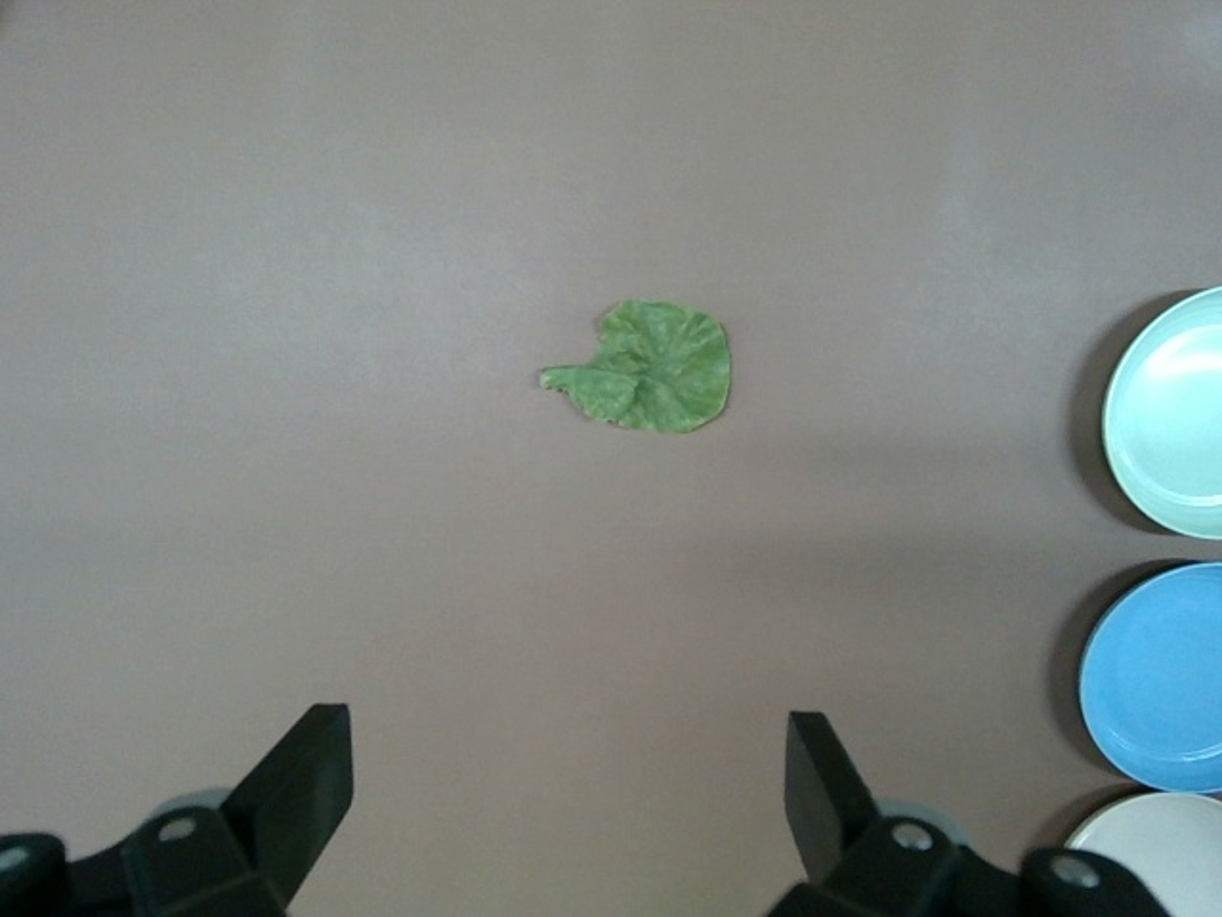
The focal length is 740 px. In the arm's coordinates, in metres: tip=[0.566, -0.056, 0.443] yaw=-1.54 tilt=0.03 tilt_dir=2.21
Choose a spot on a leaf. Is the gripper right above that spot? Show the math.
Leaf: at (655, 373)
Going straight down, the gripper lands at: (618, 486)
Error right in the image ≈ 0.032 m
Error up in the image ≈ 0.090 m
Image right, in the arm's axes = (cos(yaw), sin(yaw)) = (cos(-1.54), sin(-1.54)) = (0.031, -1.000)
Image up, in the arm's axes = (-sin(yaw), cos(yaw)) = (1.000, 0.031)
Move = error right * image right + error up * image up = 0.032 * (0.031, -1.000) + 0.090 * (1.000, 0.031) = (0.091, -0.029) m
Target = tip + move = (0.566, -0.056) + (0.091, -0.029) = (0.657, -0.085) m
Distance to move = sqrt(0.091^2 + (-0.029)^2) = 0.096 m
Lined up (within 0.02 m)? 0.096 >= 0.02, so no
